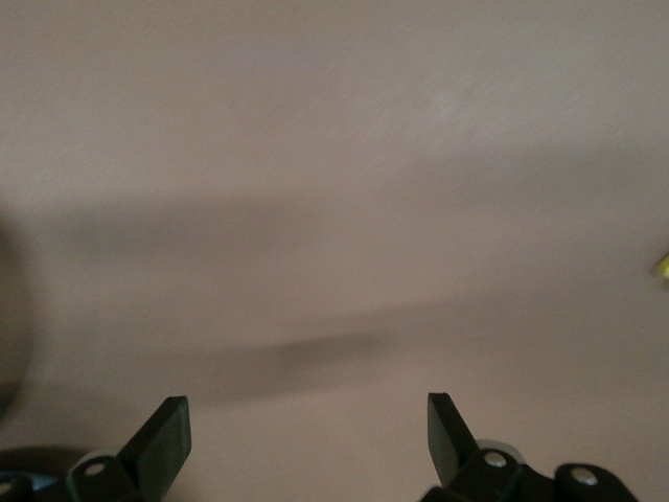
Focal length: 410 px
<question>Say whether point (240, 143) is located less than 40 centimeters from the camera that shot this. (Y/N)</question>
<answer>Y</answer>
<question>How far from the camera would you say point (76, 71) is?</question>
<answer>18.8 centimeters</answer>
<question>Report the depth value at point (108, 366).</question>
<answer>22.0 centimeters</answer>
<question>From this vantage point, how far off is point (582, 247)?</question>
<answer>22.9 centimeters</answer>
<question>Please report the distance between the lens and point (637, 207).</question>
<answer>22.7 centimeters</answer>
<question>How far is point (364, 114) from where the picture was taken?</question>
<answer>20.4 centimeters</answer>
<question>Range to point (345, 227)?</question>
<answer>21.5 centimeters</answer>
